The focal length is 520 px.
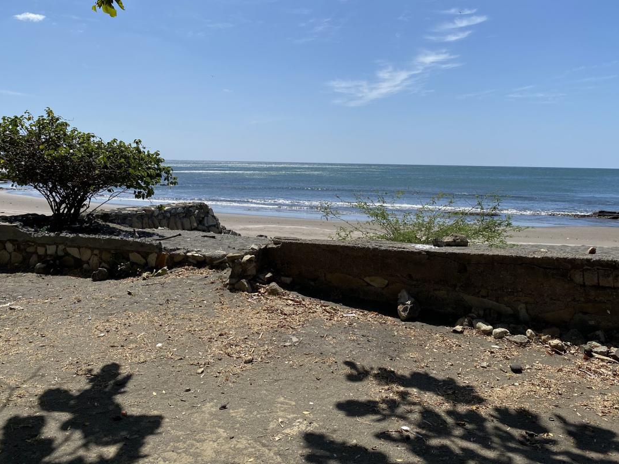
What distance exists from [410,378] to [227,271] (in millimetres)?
2955

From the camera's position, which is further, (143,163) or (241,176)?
(241,176)

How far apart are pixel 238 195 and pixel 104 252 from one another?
33.0 meters

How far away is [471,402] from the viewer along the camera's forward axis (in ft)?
11.4

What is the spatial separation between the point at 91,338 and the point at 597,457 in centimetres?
394

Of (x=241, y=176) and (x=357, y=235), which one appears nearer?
(x=357, y=235)

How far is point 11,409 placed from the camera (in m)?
3.27

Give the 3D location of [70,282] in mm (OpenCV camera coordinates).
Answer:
(-3023, 635, 6627)

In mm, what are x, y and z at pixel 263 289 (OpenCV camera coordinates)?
(-514, 634, 5769)

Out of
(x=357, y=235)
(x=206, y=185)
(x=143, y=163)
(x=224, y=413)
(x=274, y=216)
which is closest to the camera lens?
(x=224, y=413)

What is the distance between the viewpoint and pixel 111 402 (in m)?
3.39

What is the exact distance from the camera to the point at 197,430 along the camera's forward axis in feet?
9.93

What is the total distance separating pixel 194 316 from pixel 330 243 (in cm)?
170

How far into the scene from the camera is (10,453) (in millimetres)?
2760

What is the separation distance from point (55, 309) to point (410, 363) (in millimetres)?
3714

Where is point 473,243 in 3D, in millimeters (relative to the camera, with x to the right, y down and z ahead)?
(2148, 148, 6744)

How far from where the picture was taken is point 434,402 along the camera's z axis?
3.45 m

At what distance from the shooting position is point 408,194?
4556 centimetres

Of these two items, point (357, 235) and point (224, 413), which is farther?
point (357, 235)

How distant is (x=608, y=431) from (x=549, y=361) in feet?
3.78

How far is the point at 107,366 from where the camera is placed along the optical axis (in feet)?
13.1

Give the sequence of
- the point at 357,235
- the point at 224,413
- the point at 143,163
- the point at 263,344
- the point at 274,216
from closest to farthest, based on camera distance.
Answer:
1. the point at 224,413
2. the point at 263,344
3. the point at 143,163
4. the point at 357,235
5. the point at 274,216

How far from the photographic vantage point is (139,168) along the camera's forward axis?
27.6ft
